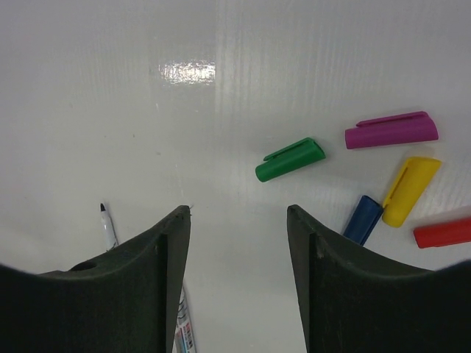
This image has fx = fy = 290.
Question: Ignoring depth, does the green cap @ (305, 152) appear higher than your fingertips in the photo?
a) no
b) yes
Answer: b)

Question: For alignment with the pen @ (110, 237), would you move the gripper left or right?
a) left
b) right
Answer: a)

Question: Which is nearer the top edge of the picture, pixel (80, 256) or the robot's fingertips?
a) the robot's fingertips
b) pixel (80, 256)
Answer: a)

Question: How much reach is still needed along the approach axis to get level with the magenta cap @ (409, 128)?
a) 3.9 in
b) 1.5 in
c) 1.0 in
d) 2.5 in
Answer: c)

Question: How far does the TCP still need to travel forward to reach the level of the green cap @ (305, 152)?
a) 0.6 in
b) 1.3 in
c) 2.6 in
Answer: b)

